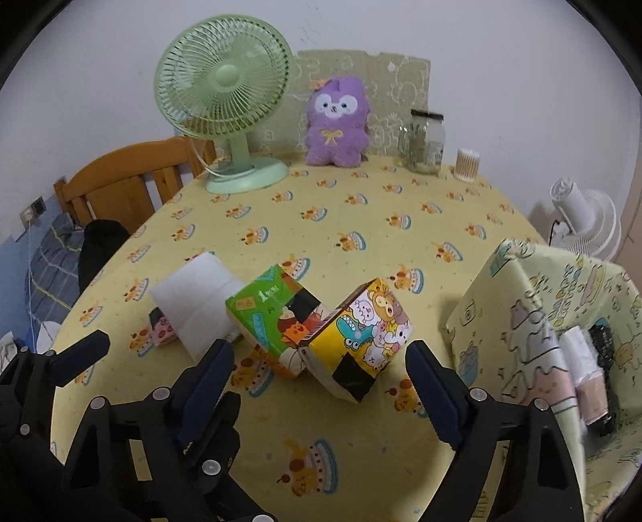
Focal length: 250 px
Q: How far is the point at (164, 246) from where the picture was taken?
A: 29 cm.
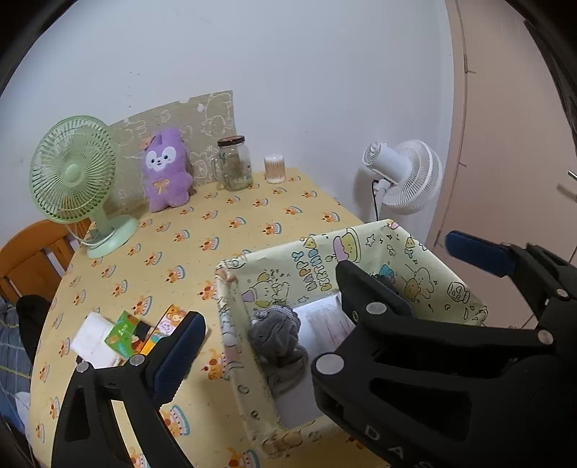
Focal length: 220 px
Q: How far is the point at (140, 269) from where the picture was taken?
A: 34 cm.
